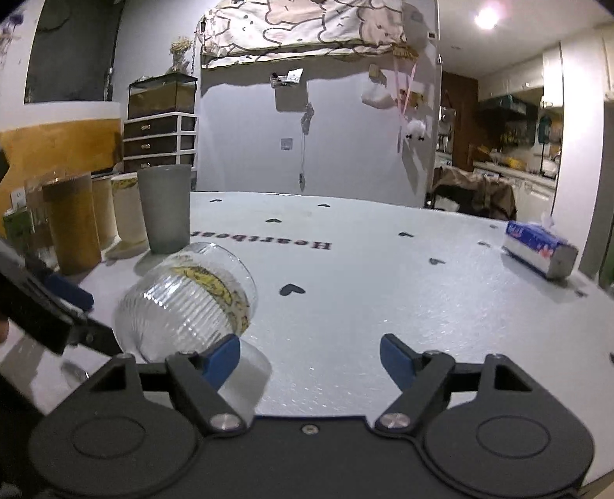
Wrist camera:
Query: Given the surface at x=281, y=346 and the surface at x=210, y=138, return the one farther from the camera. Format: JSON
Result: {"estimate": "surface at x=210, y=138"}
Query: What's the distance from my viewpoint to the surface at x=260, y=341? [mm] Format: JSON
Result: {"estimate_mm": 209}
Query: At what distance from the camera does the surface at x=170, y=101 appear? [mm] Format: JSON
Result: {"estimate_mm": 1090}
